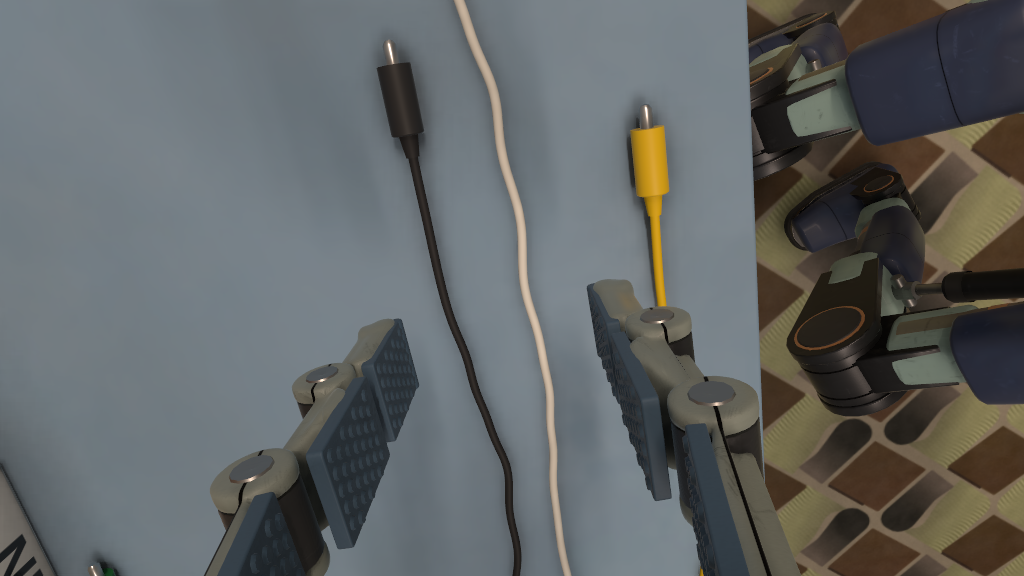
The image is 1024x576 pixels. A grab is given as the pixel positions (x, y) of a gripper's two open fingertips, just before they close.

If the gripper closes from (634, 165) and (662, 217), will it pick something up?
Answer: No

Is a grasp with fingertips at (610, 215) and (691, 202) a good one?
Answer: Yes

